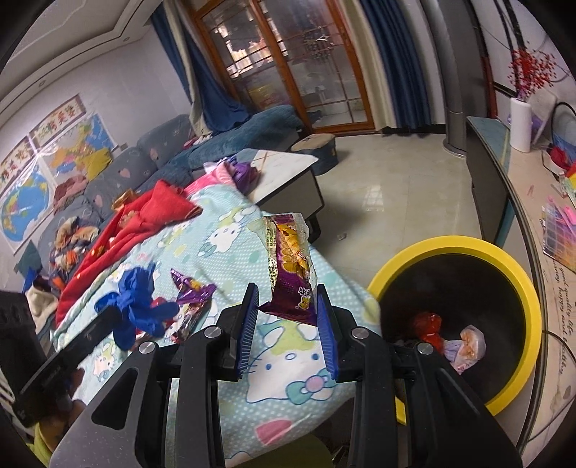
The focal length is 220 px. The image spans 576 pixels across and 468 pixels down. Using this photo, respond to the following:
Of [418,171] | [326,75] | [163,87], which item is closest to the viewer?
[418,171]

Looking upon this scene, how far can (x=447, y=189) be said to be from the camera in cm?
102.6

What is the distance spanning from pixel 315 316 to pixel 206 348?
0.07 meters

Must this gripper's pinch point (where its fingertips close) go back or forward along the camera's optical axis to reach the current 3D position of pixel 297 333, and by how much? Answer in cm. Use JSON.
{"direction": "forward", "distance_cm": 7.7}

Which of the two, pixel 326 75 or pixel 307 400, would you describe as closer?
pixel 307 400

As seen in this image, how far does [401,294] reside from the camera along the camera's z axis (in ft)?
1.02

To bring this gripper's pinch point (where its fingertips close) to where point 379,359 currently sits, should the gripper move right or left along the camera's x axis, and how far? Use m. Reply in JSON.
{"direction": "right", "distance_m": 0.031}

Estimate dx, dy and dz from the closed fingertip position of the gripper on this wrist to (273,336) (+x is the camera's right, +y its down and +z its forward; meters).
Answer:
(-0.015, 0.068, 0.083)

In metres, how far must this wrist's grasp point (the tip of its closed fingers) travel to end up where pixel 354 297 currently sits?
0.12

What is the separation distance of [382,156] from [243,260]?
159.0 cm

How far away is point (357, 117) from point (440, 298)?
2.23 meters

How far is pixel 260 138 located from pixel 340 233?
1122mm

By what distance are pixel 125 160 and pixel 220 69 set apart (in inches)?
64.16

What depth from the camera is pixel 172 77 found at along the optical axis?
2.30 meters

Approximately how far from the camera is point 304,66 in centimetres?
183.4

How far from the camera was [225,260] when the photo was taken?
1.137ft

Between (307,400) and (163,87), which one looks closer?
(307,400)

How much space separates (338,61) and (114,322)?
243.5cm

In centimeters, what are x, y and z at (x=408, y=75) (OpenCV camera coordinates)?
(96.0, -126.4, 118.6)

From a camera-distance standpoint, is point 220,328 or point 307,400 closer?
point 220,328

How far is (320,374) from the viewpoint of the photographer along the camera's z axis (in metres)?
0.17

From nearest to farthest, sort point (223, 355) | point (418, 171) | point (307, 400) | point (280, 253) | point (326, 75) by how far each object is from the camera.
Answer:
point (223, 355) < point (280, 253) < point (307, 400) < point (418, 171) < point (326, 75)

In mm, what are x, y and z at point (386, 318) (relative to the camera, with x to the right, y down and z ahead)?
(163, 135, 319)

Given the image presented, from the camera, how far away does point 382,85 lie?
137.4 centimetres

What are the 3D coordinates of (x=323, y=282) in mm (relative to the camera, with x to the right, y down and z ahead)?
(43, 53, 247)

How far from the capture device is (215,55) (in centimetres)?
194.9

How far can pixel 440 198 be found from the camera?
1.00m
